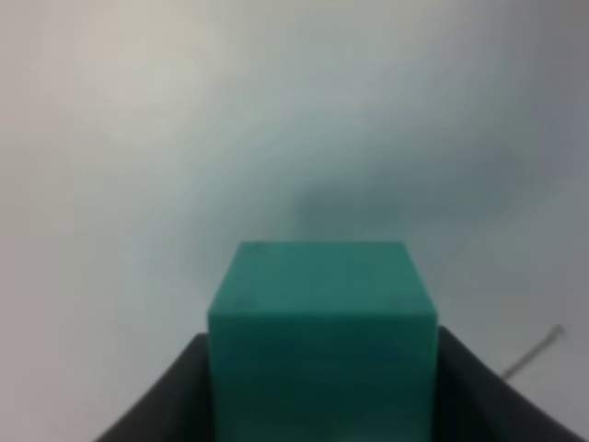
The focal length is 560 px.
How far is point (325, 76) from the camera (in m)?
0.152
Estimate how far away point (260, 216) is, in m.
0.165
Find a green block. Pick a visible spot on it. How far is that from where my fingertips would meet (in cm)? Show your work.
Where the fingertips would meet: at (308, 361), depth ≈ 12.0 cm
Green block: at (324, 327), depth ≈ 11.4 cm
Ahead = object depth − fingertip depth = 11.4 − 12.0 = -0.6 cm
Right of the fingertips ≈ 0.3 cm
Down from the fingertips ≈ -0.8 cm
Total distance = √(ahead² + right² + down²) = √((-0.6)² + 0.3² + (-0.8)²) = 1.0 cm
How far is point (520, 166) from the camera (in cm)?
16.3
